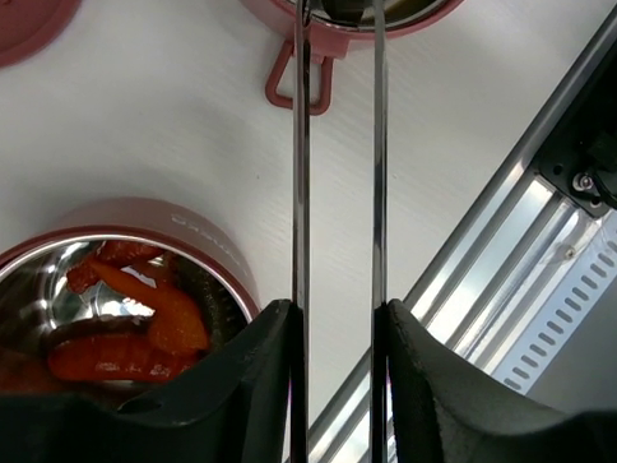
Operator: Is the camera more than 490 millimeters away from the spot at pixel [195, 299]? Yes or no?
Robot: No.
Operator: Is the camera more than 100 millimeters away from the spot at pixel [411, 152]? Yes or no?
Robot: Yes.
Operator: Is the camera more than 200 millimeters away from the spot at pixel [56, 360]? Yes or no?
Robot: Yes.
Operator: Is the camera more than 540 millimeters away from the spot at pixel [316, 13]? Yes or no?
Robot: No.
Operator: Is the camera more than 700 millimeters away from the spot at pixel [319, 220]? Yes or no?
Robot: No.
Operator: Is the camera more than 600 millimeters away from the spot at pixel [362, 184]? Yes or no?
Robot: No.
